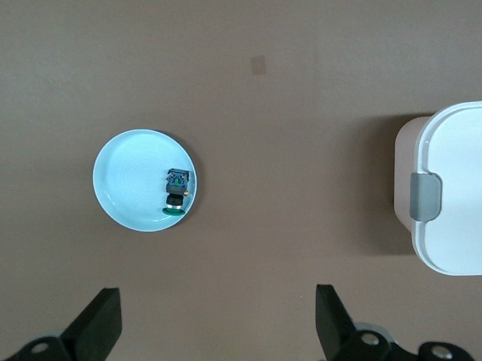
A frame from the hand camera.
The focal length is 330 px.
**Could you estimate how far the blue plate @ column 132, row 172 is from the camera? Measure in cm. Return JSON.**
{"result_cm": 59.2}

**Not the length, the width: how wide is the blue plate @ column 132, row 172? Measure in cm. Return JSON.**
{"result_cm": 18.4}

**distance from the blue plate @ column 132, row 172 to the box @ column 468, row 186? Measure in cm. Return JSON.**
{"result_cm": 51.9}

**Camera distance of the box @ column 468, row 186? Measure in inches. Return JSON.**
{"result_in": 16.7}

